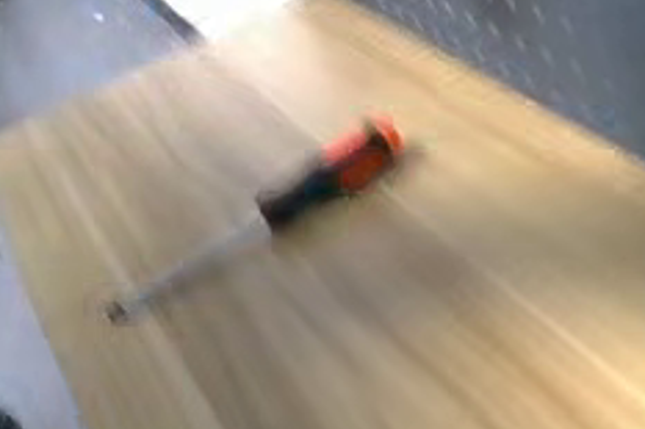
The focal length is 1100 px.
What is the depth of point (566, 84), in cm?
54.3
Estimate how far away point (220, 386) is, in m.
0.474
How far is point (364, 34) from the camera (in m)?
0.726
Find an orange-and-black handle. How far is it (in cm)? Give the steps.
Pixel: (366, 153)
Edge pixels: (264, 220), (399, 133)
Apparent span = √((399 - 264)² + (220 - 133)²) = 161 px
Real span ≈ 8.8 cm
Distance = focal length × real span / apparent span = 1100 × 8.8 / 161 = 60.1 cm
